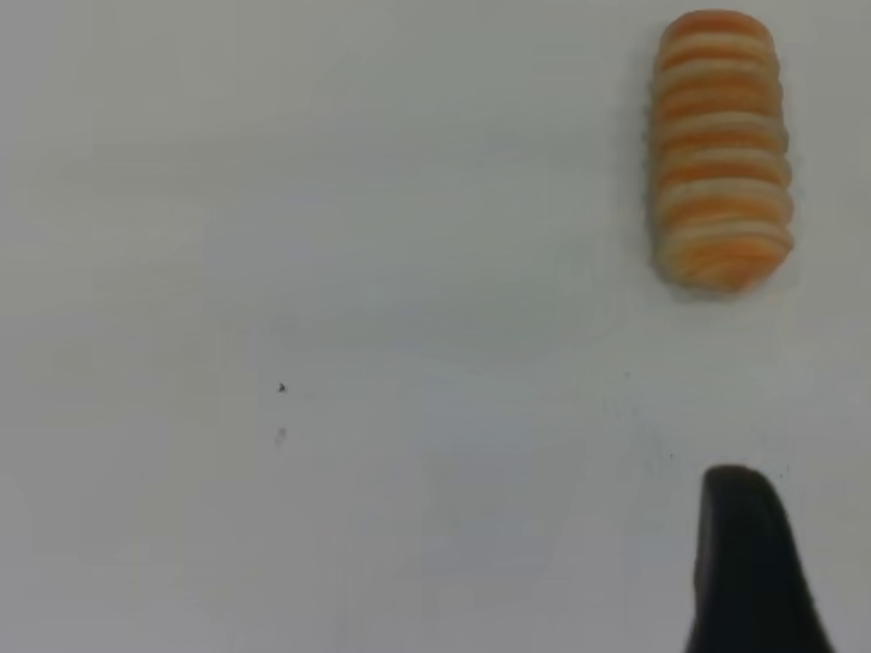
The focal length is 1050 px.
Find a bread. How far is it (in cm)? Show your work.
Location: (720, 173)
Endpoints: (651, 154), (785, 149)
Apparent size = √((785 - 651)² + (154 - 149)²) = 134 px
Physical size ≈ 6.2 cm
Depth = focal length · physical size / apparent size = 1050 · 6.2 / 134 = 48.6 cm
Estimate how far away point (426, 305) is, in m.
0.487
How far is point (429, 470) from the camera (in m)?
0.454
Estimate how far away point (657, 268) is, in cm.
49.7
